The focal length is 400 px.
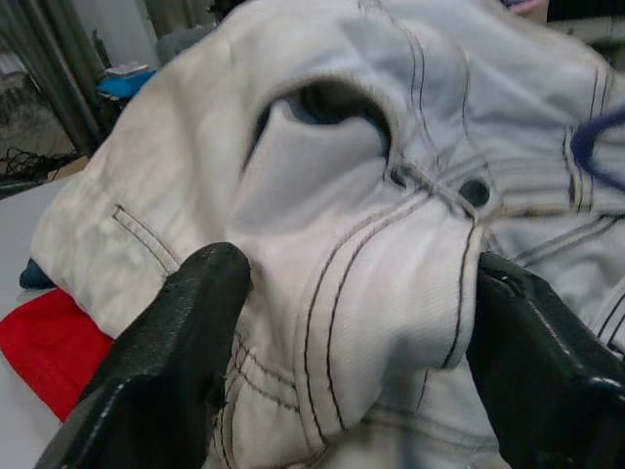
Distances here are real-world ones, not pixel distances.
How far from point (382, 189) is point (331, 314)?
0.054 metres

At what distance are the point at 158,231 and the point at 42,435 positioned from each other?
0.554 ft

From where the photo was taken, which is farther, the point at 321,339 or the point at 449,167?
the point at 449,167

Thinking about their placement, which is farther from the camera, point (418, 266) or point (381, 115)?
point (381, 115)

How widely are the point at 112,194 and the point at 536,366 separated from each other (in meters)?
0.171

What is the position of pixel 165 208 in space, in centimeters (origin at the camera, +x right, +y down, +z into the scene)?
(-5.6, -1.0, 14.7)

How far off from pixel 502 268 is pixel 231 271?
0.056 metres

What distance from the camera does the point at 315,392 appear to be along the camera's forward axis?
0.079m

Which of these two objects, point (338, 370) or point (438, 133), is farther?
point (438, 133)

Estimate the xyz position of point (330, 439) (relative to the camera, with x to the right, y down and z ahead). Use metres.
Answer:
(0.003, 0.043, 0.082)

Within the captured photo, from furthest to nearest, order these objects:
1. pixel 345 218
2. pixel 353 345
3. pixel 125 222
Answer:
pixel 125 222 > pixel 345 218 > pixel 353 345

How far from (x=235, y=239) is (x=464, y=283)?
63 millimetres

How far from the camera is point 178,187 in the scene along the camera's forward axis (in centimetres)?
14.8

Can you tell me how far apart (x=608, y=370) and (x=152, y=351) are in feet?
0.232

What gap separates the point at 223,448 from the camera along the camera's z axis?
10.8 centimetres

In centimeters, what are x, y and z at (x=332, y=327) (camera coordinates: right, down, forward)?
(0.4, 1.8, 7.7)

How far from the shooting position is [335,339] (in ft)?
0.250

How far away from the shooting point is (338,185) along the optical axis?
11.5cm

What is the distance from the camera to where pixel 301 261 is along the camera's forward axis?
0.094m

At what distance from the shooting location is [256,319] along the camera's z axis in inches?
4.07

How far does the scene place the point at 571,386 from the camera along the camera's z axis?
0.059 m

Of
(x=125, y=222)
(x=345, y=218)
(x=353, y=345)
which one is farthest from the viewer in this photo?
(x=125, y=222)

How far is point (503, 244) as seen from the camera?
13.2cm
